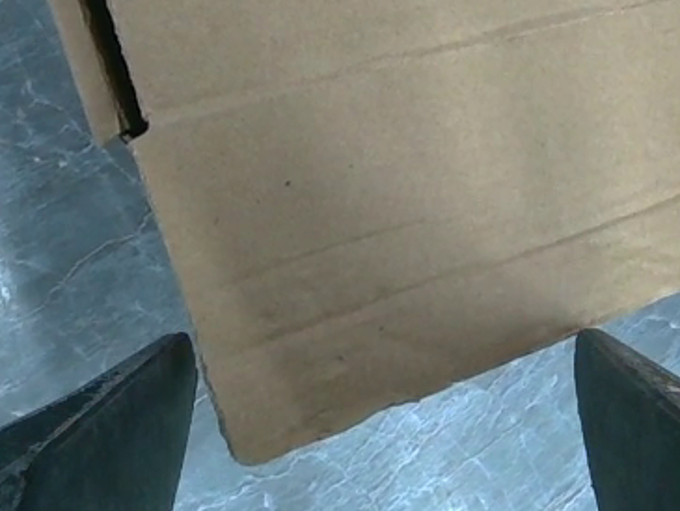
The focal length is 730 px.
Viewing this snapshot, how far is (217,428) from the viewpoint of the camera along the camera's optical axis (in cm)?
21.0

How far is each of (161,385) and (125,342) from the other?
7.3 cm

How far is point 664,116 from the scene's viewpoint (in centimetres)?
14.6

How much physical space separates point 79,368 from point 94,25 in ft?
0.34

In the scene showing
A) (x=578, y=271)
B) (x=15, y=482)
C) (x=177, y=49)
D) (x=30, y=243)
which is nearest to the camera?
(x=15, y=482)

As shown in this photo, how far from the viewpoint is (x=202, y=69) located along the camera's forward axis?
11.9 centimetres

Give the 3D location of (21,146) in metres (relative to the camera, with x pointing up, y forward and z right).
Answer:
(0.026, 0.180, -0.077)

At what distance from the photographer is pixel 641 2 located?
143 millimetres

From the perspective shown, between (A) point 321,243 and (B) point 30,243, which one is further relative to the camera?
(B) point 30,243

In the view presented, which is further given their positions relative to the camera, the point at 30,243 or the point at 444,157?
the point at 30,243

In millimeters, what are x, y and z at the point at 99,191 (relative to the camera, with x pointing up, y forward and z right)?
(16, 188, -61)

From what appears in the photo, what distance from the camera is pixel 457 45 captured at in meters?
0.13

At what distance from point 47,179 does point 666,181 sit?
144 mm

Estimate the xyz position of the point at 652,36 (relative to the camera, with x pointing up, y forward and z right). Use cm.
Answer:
(4.5, 14.4, 6.4)

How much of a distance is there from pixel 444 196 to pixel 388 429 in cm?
11.6

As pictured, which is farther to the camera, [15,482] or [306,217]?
[306,217]

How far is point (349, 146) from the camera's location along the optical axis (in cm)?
12.7

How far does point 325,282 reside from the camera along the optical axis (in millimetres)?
127

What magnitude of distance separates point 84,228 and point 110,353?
0.112ft

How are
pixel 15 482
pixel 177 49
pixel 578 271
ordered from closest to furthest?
pixel 15 482, pixel 177 49, pixel 578 271

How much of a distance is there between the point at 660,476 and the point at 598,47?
84mm

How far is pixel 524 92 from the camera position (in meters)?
0.14

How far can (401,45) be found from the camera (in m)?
0.13
